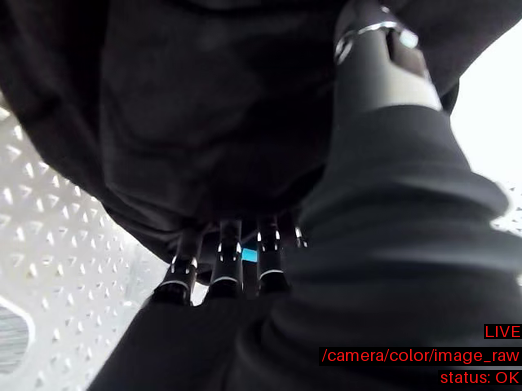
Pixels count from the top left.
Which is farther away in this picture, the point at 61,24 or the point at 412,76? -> the point at 61,24
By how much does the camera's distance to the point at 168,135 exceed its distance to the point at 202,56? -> about 21 mm
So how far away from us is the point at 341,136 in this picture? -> about 70 mm
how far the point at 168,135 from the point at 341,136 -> about 82 mm
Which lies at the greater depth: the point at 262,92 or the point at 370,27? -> the point at 262,92
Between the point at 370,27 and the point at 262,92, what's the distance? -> about 45 mm
